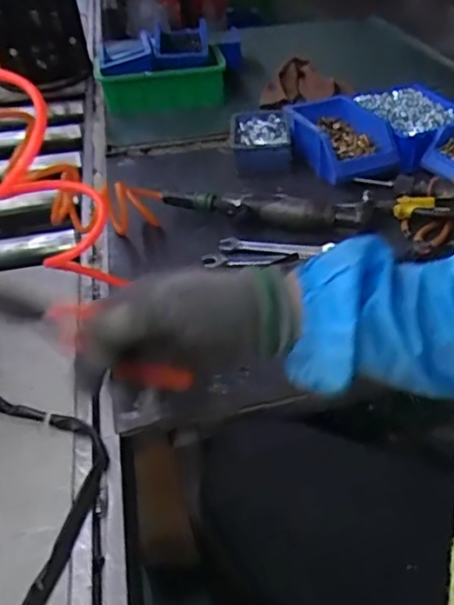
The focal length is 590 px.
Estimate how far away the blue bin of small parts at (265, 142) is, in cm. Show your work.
Edges: (261, 109), (261, 175)
True span ≈ 10.8 cm
Span in pixels = 175 − 109 = 66 px
Depth = focal length × true span / span in pixels = 590 × 10.8 / 66 = 96.5 cm
